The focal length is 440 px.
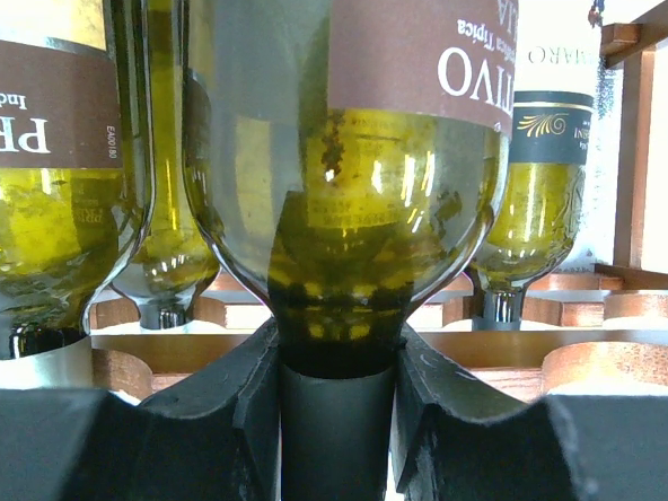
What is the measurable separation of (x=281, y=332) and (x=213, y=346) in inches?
2.25

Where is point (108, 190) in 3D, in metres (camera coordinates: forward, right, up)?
(0.117, -0.059, 0.016)

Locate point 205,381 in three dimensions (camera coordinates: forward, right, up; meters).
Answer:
(0.081, -0.024, -0.024)

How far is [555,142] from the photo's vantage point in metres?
0.20

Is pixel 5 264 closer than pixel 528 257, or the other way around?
pixel 5 264

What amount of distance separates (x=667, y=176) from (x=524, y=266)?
0.28 meters

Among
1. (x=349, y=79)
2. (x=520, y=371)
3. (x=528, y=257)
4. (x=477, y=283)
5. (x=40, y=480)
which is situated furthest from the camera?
(x=477, y=283)

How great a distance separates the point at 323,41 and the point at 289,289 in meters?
0.05

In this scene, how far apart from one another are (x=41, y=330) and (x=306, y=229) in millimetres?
92

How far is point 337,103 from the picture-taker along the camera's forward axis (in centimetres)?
7.8

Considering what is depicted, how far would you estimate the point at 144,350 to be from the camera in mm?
150

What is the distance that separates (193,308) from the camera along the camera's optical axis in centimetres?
25.1

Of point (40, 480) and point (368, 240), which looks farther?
point (368, 240)

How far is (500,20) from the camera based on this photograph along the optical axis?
3.45 inches

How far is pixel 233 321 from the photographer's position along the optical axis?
0.25m

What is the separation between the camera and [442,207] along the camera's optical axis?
0.290 ft

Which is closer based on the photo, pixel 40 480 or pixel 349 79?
pixel 40 480

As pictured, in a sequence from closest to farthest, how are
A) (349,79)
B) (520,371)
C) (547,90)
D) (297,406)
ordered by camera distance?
(349,79) → (297,406) → (520,371) → (547,90)

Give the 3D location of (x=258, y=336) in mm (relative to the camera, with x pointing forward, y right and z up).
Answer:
(110, -19, -22)

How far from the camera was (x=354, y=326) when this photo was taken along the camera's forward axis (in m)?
0.10

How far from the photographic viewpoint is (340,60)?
0.08 meters

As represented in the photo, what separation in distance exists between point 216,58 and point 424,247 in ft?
0.18

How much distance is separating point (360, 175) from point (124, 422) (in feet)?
0.19
